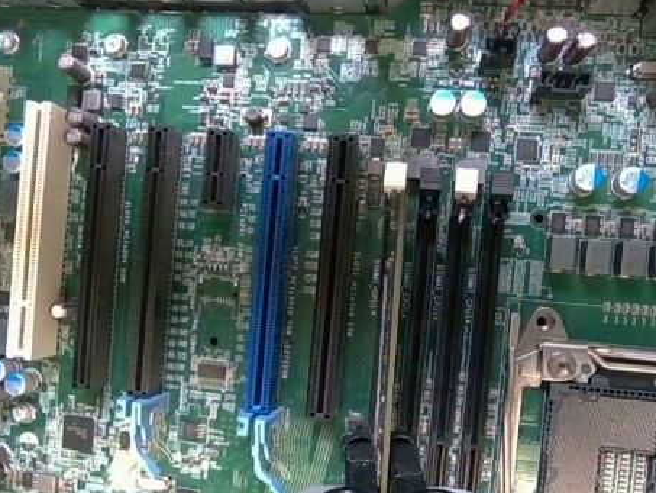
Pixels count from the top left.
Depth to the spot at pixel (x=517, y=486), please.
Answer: 6.8 inches
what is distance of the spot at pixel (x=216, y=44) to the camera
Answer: 7.9 inches
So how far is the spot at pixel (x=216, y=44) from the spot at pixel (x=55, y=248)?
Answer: 3.5 inches
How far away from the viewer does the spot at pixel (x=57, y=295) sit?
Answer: 7.7 inches
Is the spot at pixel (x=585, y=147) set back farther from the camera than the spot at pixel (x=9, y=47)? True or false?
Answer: false
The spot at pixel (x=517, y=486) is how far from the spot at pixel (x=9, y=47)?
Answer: 9.1 inches
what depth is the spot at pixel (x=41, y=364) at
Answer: 7.9 inches
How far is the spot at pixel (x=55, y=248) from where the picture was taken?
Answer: 7.7 inches
